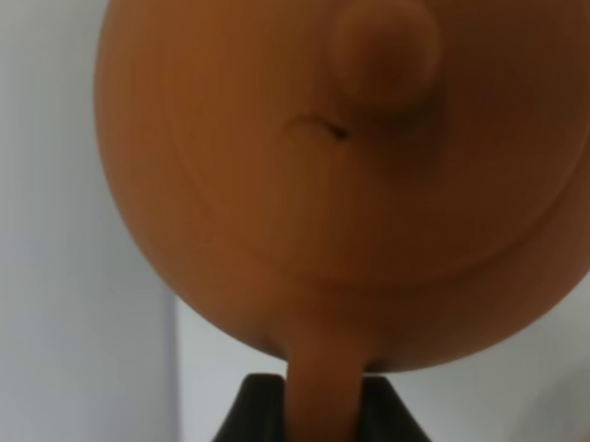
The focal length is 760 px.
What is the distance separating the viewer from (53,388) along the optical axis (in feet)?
1.15

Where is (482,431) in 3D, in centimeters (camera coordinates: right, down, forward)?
(5.6, 6.3, 23.3)

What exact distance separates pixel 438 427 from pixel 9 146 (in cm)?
20.2

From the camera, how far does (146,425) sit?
1.232ft

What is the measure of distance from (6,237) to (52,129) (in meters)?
0.05

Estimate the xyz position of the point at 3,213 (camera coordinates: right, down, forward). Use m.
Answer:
(-0.121, -0.003, 0.320)

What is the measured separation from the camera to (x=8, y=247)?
325 mm

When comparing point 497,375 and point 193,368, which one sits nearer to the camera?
point 497,375

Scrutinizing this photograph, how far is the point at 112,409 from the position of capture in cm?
36.7

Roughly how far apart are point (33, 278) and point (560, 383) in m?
0.22

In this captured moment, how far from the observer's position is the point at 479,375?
23.3 cm

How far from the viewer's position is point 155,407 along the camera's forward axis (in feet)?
1.23

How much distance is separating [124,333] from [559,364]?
0.21 meters

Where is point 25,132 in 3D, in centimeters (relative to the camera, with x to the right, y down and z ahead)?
(-11.2, -3.7, 31.9)

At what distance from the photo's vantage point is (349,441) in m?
0.10

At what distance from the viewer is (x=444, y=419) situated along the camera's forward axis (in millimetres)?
243

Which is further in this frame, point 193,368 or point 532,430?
point 193,368

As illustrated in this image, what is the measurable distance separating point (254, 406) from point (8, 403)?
28.4cm

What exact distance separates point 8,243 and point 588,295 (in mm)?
231

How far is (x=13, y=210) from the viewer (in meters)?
0.32
